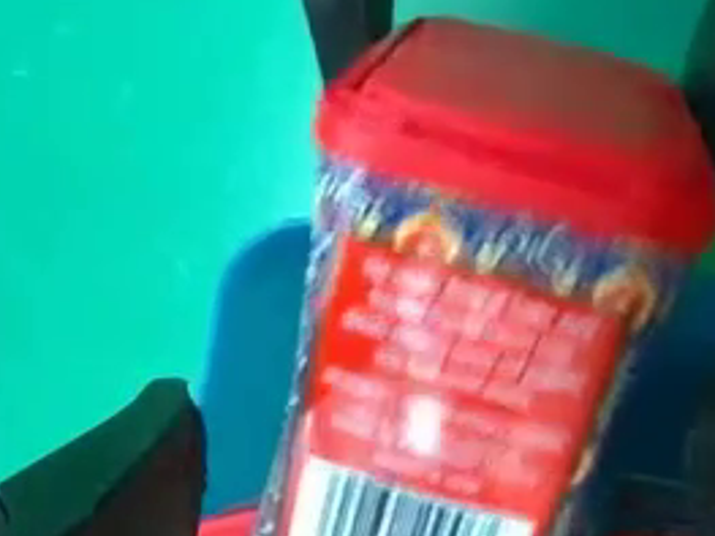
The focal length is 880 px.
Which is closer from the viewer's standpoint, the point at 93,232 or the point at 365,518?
the point at 365,518

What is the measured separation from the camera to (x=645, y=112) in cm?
10.8

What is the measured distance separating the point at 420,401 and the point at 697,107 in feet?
0.211

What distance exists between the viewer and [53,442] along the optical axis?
0.256 m

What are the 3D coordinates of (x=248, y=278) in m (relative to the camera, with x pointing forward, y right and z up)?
(0.248, -0.030, -0.003)

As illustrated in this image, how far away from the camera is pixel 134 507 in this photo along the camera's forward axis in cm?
8.0

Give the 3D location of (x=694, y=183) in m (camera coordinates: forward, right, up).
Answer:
(0.094, 0.036, 0.009)

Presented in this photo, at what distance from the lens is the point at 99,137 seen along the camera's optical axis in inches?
10.26

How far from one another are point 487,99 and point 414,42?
0.019 metres

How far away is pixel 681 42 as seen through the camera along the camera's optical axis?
229 mm

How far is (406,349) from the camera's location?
0.102 m

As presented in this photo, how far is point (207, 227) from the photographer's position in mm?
252

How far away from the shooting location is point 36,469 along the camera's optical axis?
0.261 ft

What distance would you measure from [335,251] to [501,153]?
2.2 cm

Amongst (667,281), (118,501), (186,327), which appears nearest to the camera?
(118,501)

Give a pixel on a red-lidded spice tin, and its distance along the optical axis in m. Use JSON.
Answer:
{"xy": [477, 357], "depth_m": 0.101}

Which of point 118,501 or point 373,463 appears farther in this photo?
point 373,463

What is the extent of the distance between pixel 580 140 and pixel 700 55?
0.056 meters
